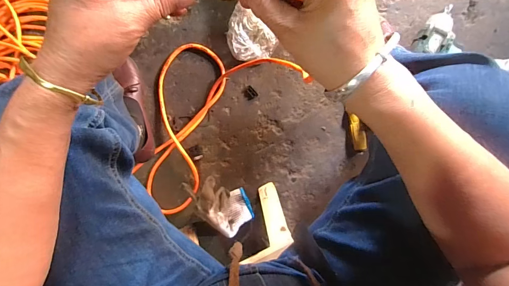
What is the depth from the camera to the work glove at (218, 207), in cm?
71.4
